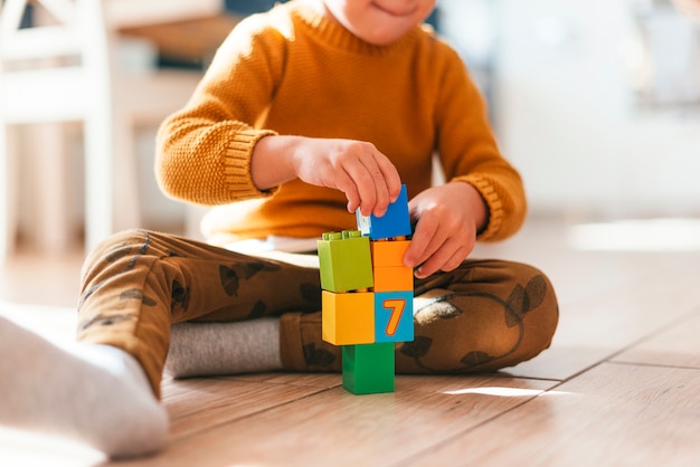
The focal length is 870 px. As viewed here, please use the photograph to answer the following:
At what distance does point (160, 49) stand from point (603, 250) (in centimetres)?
147

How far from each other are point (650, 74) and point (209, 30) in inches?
65.3

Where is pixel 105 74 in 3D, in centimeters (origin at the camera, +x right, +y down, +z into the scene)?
(-52, -34, 185)

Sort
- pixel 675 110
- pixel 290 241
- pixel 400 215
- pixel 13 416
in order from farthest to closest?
pixel 675 110
pixel 290 241
pixel 400 215
pixel 13 416

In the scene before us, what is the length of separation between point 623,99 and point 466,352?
258cm

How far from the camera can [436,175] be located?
248 cm

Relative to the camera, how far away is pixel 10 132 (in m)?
2.31

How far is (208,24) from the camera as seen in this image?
210cm

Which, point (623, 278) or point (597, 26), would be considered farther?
point (597, 26)

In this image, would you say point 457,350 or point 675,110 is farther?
point 675,110

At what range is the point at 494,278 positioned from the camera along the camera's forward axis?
841 mm

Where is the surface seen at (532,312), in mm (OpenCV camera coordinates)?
(173, 74, 824)

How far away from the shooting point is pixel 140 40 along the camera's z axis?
2588 mm

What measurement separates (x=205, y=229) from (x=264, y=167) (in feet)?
0.90

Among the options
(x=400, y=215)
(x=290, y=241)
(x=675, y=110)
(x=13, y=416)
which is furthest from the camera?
(x=675, y=110)

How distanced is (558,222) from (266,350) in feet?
7.71

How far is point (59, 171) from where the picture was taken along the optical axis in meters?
2.41

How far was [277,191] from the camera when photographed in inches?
34.6

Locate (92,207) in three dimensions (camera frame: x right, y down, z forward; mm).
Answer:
(-565, -58, 1913)

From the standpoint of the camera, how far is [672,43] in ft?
10.1

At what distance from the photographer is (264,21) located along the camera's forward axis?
3.18 feet

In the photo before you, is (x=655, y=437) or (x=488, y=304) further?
(x=488, y=304)

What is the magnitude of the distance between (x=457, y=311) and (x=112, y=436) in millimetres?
377
